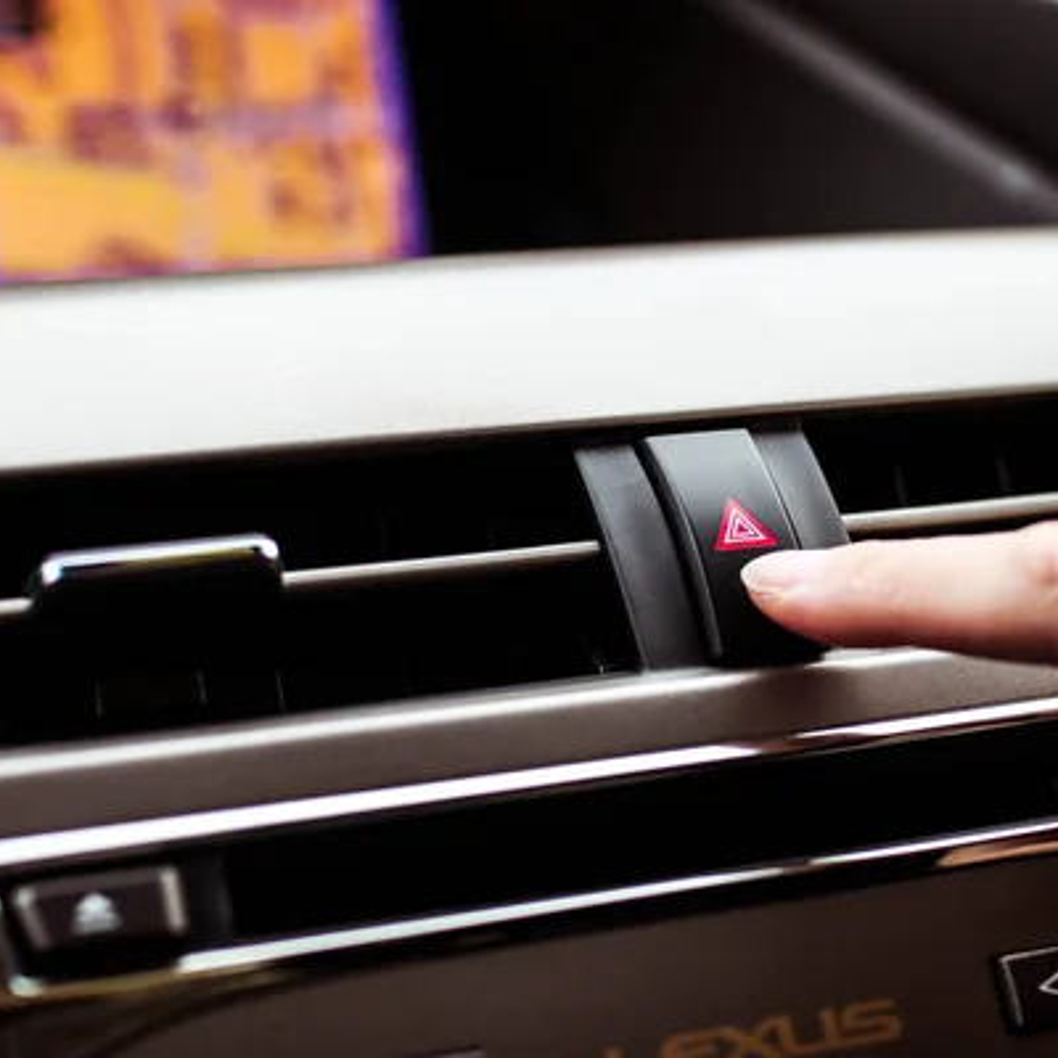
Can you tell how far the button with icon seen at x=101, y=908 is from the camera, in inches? 12.1
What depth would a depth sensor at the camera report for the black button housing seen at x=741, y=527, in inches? 13.6
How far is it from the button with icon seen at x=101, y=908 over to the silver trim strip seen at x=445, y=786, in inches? 2.0
